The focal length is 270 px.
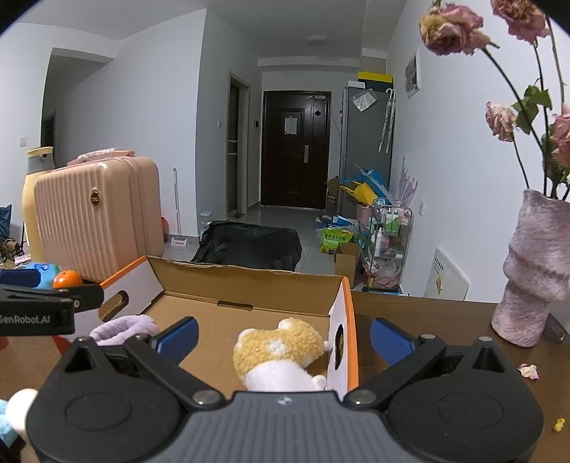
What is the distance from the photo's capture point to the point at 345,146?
2.578 metres

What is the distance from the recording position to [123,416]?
4.2cm

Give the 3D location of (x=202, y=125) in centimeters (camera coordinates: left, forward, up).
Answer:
(87.6, 243.6, 138.2)

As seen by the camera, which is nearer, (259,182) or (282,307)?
(282,307)

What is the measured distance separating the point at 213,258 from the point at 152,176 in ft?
2.694

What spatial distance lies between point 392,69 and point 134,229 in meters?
3.095

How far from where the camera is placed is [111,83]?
2210 millimetres

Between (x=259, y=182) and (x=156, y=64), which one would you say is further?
(x=259, y=182)

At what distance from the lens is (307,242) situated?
302.7 centimetres

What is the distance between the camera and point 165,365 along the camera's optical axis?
0.068m

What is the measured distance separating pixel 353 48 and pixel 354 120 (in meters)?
1.674

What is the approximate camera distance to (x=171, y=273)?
40.7cm

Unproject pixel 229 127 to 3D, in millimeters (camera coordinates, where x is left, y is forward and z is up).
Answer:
(771, 3255, 1764)

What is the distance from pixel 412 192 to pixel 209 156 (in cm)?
214.6

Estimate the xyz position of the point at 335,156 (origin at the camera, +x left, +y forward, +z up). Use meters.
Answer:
(-0.833, 4.228, 1.708)

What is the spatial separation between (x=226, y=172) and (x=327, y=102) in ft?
7.163

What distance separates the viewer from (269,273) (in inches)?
14.83

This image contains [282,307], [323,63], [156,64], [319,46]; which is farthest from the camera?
[323,63]

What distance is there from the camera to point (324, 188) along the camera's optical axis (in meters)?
4.486

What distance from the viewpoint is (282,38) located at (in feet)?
9.009

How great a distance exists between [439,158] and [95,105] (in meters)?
3.777

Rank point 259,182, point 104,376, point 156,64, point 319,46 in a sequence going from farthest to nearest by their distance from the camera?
1. point 259,182
2. point 319,46
3. point 156,64
4. point 104,376

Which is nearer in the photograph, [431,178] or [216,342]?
[216,342]
